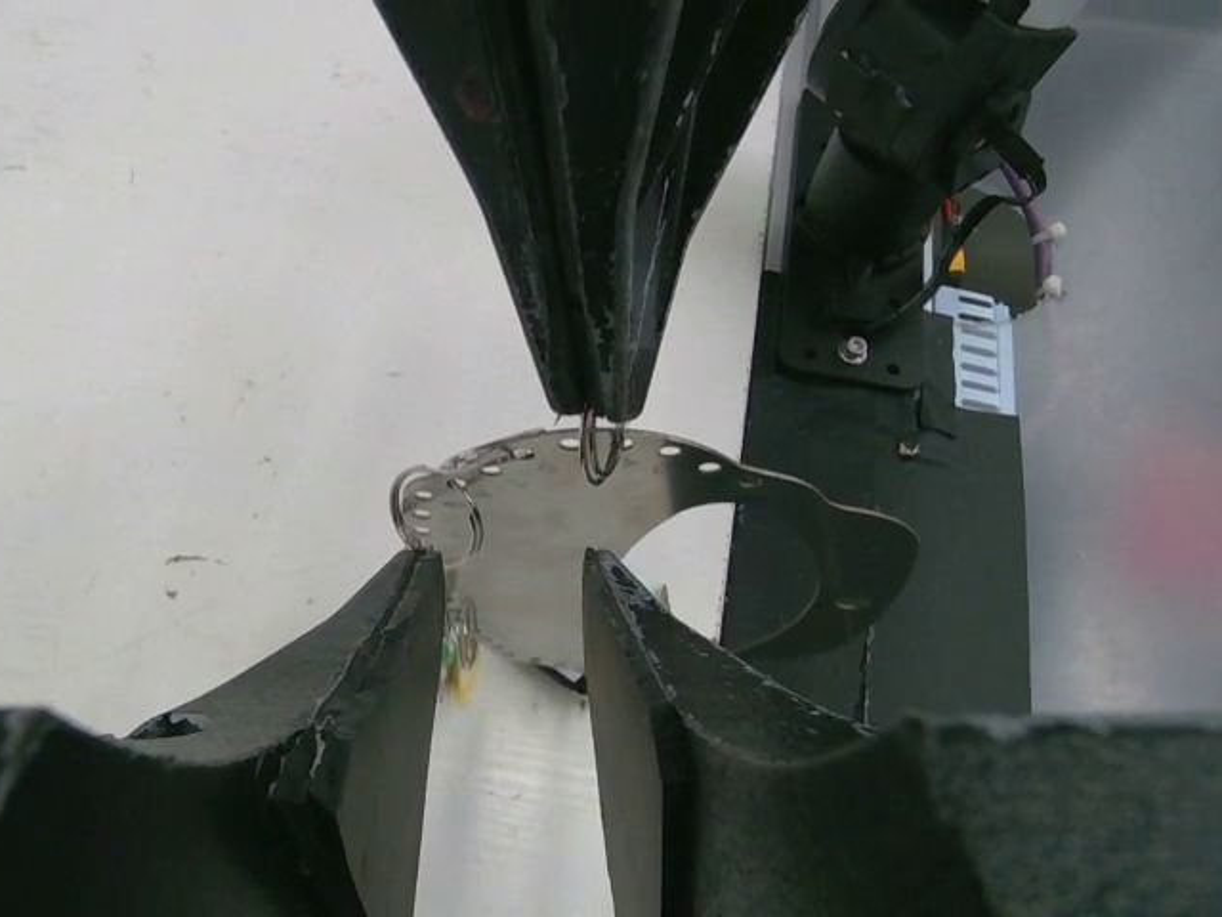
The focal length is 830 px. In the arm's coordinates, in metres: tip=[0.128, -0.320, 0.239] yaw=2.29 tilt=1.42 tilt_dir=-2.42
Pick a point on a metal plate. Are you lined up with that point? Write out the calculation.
Metal plate: pixel (505, 507)
Where the gripper would land, going straight down: (546, 780)
Gap right in the image ≈ -0.002 m
Gap up in the image ≈ 0.018 m
Image right, in the arm's axes = (cos(yaw), sin(yaw)) = (cos(2.29), sin(2.29)) = (-0.659, 0.752)
Image up, in the arm's axes = (-sin(yaw), cos(yaw)) = (-0.752, -0.659)
Move = gap right × image right + gap up × image up = -0.002 × (-0.659, 0.752) + 0.018 × (-0.752, -0.659) = (-0.012, -0.013) m
Target = tip + move = (0.128, -0.320) + (-0.012, -0.013) = (0.116, -0.333) m
Distance to move = √((-0.012)² + (-0.013)²) = 0.018 m
Lined up (within 0.02 m)? 0.018 < 0.02, so yes
